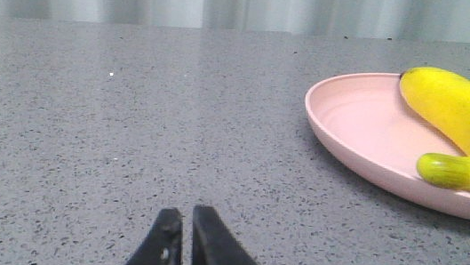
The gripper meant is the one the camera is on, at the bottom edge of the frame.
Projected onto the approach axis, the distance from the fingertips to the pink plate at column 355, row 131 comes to 22 centimeters.
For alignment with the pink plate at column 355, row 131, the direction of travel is right.
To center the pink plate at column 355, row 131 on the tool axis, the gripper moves 13 centimeters to the right and 4 centimeters down.
